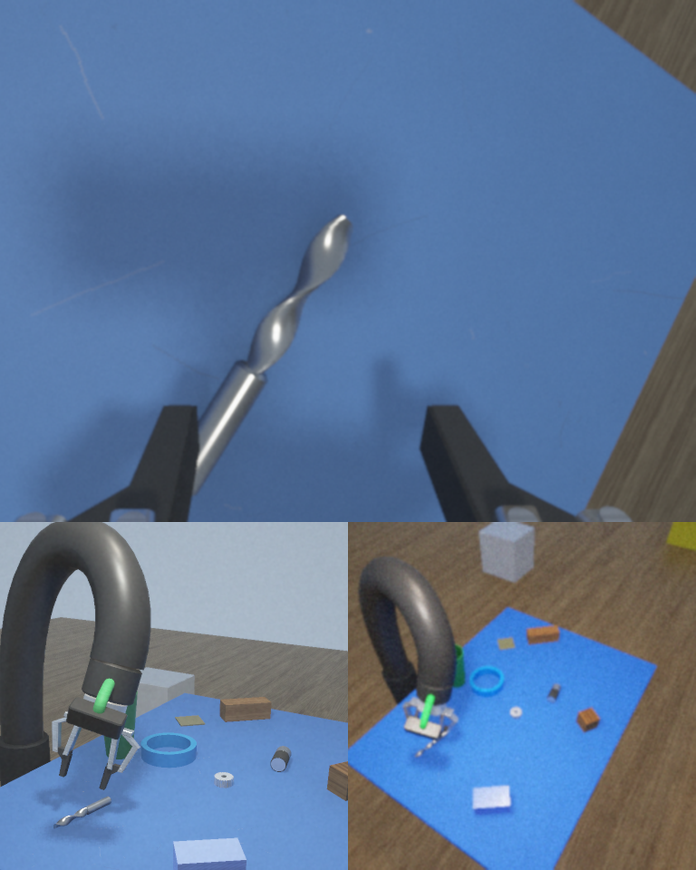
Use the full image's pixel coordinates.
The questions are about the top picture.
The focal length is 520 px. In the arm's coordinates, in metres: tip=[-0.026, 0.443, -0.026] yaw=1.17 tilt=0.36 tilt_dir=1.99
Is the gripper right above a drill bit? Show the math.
Drill bit: at (267, 348)
Spot straight below the gripper: (267, 369)
Offset right in the picture ≈ 0.001 m
Offset up in the picture ≈ 0.006 m
Picture right, in the arm's axes = (cos(yaw), sin(yaw)) = (cos(1.17), sin(1.17)) = (0.390, 0.921)
Picture up, in the arm's axes = (-sin(yaw), cos(yaw)) = (-0.921, 0.390)
Move = offset right * picture right + offset up * picture up = 0.001 * (0.390, 0.921) + 0.006 * (-0.921, 0.390) = (-0.005, 0.003) m
Goal = tip + move = (-0.026, 0.443) + (-0.005, 0.003) = (-0.031, 0.446) m
Distance to move = sqrt((-0.005)^2 + 0.003^2) = 0.006 m
Lined up (within 0.02 m)? 0.006 < 0.02, so yes
